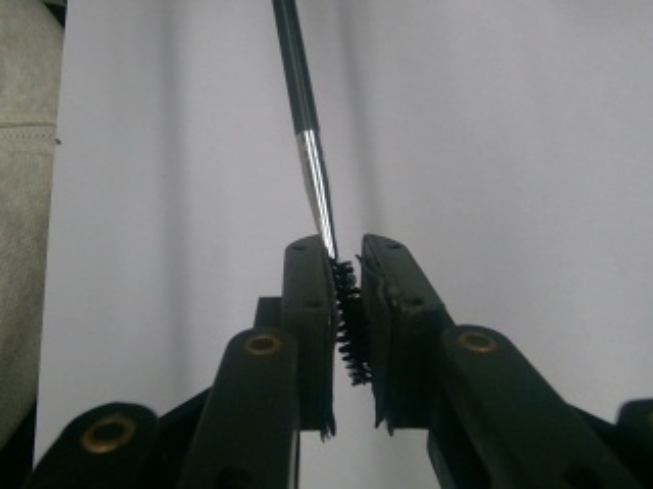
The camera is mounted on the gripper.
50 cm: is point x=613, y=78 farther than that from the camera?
No
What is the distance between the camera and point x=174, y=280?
Approximately 20.1 cm
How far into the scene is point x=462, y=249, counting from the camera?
Approximately 21.6 cm
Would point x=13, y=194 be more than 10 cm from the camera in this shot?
Yes
